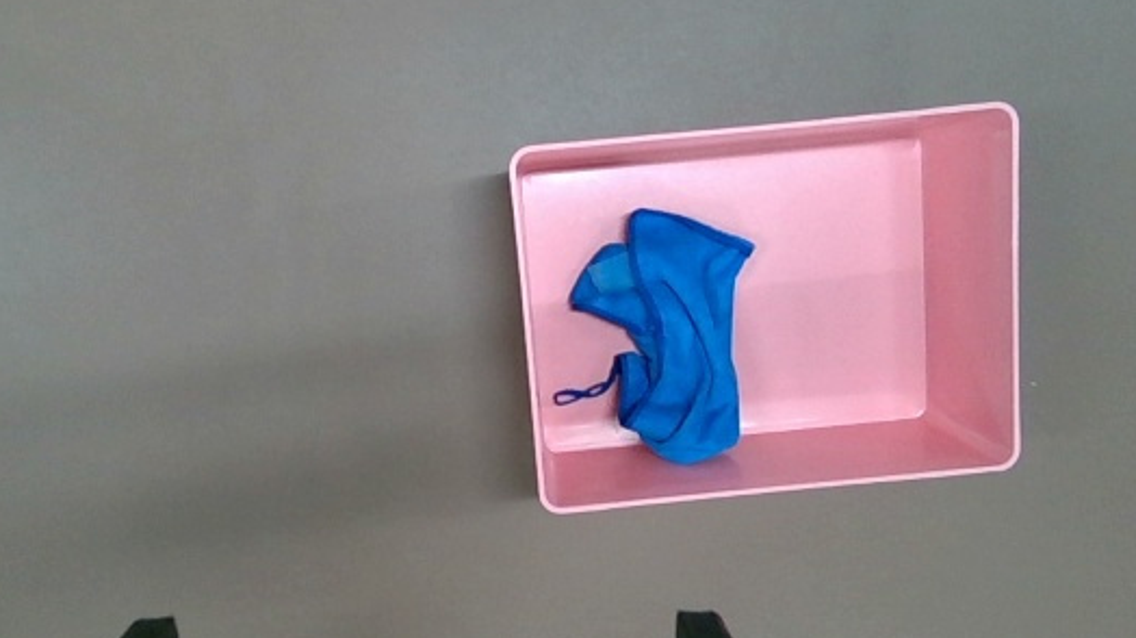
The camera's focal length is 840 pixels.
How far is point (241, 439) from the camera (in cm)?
65.8
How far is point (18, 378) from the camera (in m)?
0.651
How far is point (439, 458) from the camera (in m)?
0.660
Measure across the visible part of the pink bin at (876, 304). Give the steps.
True size ≈ 33.3 cm
Opposite edges: (526, 331), (1016, 285)
Size in pixels = sqrt((1016 - 526)^2 + (331 - 285)^2) = 492 px
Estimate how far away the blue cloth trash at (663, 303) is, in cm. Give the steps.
True size ≈ 16.6 cm
Opposite edges: (643, 440), (677, 215)
Size in pixels = sqrt((677 - 643)^2 + (440 - 215)^2) = 228 px
Depth = focal length * true size / size in pixels = 840 * 16.6 / 228 = 61.2 cm
